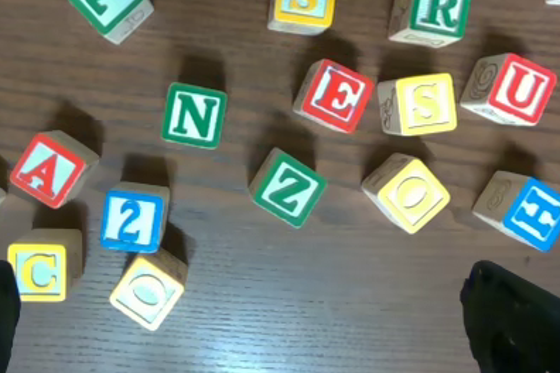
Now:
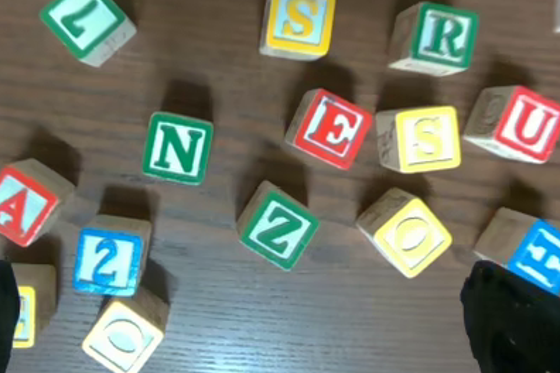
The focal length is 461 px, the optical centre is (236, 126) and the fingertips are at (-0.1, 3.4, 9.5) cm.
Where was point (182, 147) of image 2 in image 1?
[199, 114]
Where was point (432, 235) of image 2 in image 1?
[431, 193]
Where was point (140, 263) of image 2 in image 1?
[161, 224]
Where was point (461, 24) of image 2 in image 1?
out of view
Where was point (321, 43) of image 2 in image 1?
[325, 16]
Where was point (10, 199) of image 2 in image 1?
[41, 165]
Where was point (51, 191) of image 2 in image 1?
[78, 157]
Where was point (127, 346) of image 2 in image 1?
[151, 299]
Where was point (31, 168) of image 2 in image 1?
[59, 137]
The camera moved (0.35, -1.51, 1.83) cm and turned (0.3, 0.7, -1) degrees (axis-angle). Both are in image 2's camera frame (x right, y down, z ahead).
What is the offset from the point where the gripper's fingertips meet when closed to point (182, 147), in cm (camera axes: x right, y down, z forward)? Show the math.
Match in image 1: (199, 114)
Lens distortion: small
With the camera's turn undone = (199, 114) rotated by (-0.3, -0.7, 1) degrees = (194, 116)
Shift in y = 116 - 147 = -31 px
Pixels from centre = 116 - 126 = -10 px
Depth = (focal length * move down - pixels from centre * move ahead) / shift = (461 * (-1.51) - (-10) * 1.83) / (-31) = (-696.11 - (-18.3)) / (-31) = -677.81 / (-31) = 21.9 cm
Right of the camera = (x - centre x) * depth / focal length = (182 - 236) * 21.9 / 461 = -2.6 cm
Down from the camera = (y - centre y) * depth / focal length = (147 - 126) * 21.9 / 461 = 1.0 cm
From the fingertips = (right, down, depth) - fingertips = (-2.6, 1.0, 21.9) - (-0.1, 3.4, 9.5) = (-2.5, -2.4, 12.4) cm
Between the fingers? no
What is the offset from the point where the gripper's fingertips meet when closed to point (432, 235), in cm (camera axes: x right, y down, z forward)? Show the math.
Match in image 1: (431, 193)
Lens distortion: small
With the camera's turn undone = (431, 193) rotated by (-0.3, -0.7, 1) degrees = (423, 198)
Shift in y = 198 - 235 = -37 px
Pixels from centre = 198 - 126 = 72 px
Depth = (focal length * move down - pixels from centre * move ahead) / shift = (461 * (-1.51) - 72 * 1.83) / (-37) = (-696.11 - 131.76) / (-37) = -827.87 / (-37) = 22.4 cm
Right of the camera = (x - centre x) * depth / focal length = (432 - 236) * 22.4 / 461 = 9.5 cm
Down from the camera = (y - centre y) * depth / focal length = (235 - 126) * 22.4 / 461 = 5.3 cm
From the fingertips = (right, down, depth) - fingertips = (9.5, 5.3, 22.4) - (-0.1, 3.4, 9.5) = (9.6, 1.9, 12.9) cm
Between the fingers? no
